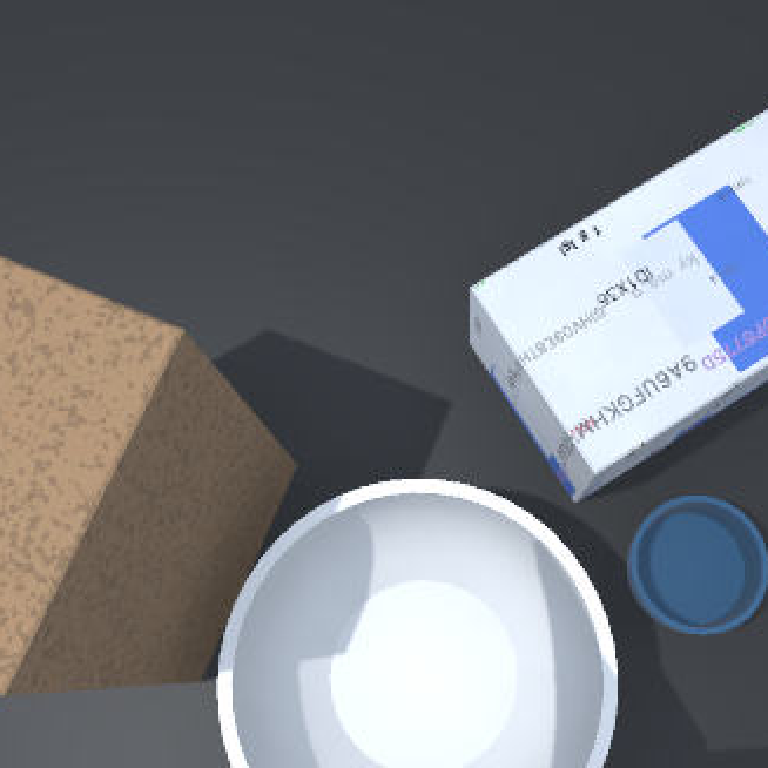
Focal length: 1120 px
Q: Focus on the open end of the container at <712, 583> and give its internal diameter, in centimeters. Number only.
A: 3.7
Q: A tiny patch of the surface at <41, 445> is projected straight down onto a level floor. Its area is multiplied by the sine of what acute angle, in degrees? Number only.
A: 90
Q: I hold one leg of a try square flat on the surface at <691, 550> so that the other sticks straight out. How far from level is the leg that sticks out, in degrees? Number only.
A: 90
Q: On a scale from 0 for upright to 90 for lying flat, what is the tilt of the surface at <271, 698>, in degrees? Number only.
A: 24
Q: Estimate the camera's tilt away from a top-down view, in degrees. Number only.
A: 14
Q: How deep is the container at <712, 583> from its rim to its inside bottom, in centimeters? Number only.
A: 1.7
